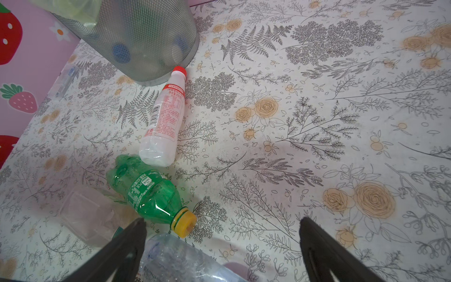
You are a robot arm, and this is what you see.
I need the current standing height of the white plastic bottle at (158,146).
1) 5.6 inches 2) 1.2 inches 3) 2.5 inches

3)

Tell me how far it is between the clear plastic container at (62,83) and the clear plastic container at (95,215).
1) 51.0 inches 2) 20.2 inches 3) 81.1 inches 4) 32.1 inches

2)

